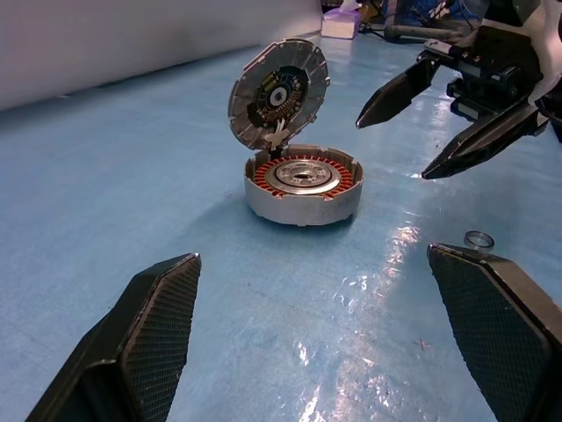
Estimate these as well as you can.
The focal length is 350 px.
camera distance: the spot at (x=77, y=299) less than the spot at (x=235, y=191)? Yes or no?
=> Yes
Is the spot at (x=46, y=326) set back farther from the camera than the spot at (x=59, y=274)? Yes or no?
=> No
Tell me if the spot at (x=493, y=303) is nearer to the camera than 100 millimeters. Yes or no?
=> Yes
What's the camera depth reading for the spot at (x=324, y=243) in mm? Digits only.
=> 237
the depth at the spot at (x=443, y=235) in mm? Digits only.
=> 247
